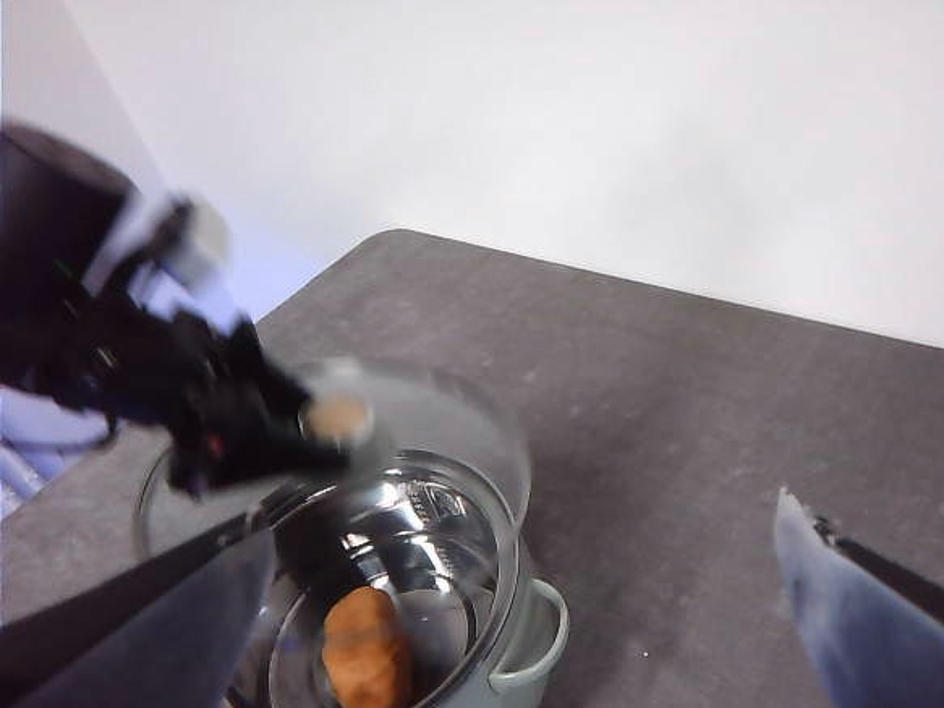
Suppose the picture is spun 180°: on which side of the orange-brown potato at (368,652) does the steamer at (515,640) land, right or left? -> left
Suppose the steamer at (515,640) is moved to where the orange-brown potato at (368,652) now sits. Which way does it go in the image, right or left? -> left
